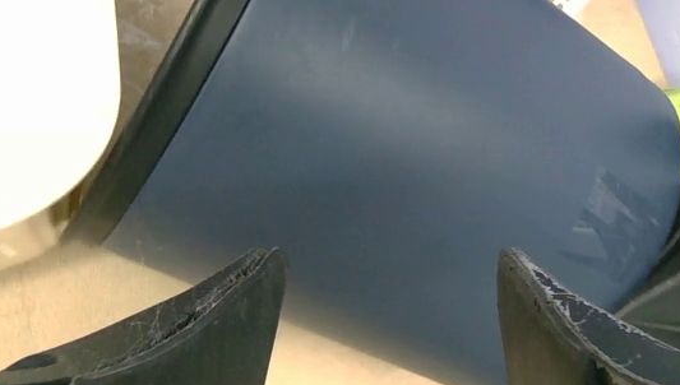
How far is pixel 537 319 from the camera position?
9.7 centimetres

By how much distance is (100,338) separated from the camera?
0.091 metres

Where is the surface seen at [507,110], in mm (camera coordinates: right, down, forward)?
(71, -35, 224)

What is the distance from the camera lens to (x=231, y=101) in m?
0.187

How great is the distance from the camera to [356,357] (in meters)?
0.398

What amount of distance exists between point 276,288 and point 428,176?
0.310 ft

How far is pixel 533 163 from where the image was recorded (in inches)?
9.16

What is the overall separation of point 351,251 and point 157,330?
0.447 feet

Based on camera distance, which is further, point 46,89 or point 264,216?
point 264,216

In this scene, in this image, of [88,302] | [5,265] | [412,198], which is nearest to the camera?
[412,198]

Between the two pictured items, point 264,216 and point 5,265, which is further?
point 5,265

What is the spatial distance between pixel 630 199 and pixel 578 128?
52mm

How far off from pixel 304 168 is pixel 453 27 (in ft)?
0.266

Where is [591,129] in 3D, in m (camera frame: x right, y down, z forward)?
(0.119, -0.030, 0.246)

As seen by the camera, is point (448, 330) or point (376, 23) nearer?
point (376, 23)

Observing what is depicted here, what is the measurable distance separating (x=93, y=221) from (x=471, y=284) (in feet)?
0.499

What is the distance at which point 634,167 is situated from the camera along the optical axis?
259 mm

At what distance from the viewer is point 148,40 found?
39.3 cm

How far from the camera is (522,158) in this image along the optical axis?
23.0cm

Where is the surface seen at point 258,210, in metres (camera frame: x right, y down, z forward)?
(-0.029, 0.007, 0.210)

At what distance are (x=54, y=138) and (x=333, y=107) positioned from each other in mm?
86

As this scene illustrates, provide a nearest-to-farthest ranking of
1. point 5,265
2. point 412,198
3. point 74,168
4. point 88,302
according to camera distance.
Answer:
point 74,168, point 412,198, point 5,265, point 88,302

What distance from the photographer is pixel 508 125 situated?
22.5 centimetres
